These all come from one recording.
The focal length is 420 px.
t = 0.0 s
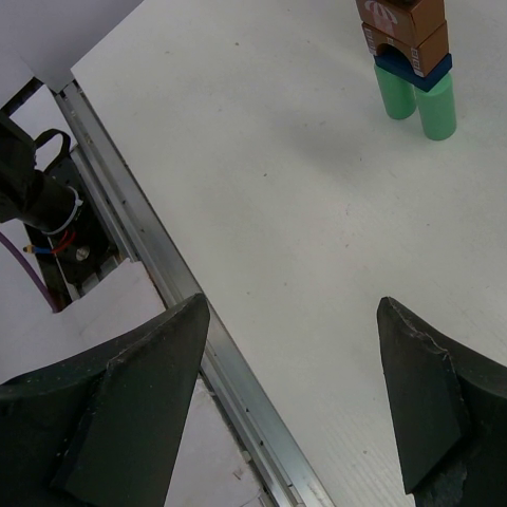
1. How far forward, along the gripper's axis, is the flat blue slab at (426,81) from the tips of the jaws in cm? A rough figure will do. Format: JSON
{"result_cm": 23}
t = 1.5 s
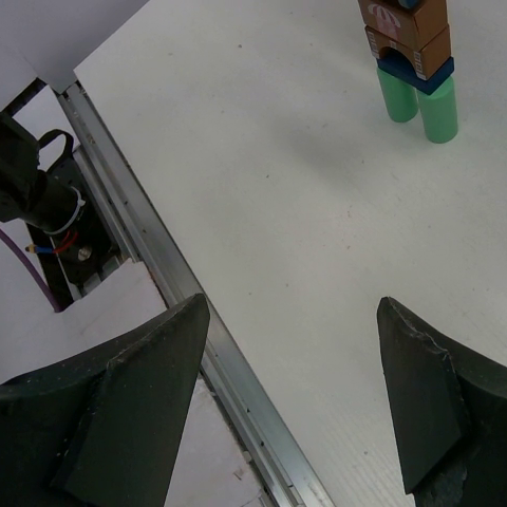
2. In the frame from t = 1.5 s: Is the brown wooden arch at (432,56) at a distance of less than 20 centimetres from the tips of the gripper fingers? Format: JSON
{"result": false}
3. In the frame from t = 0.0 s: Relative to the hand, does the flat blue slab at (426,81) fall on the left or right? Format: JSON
{"result": "right"}
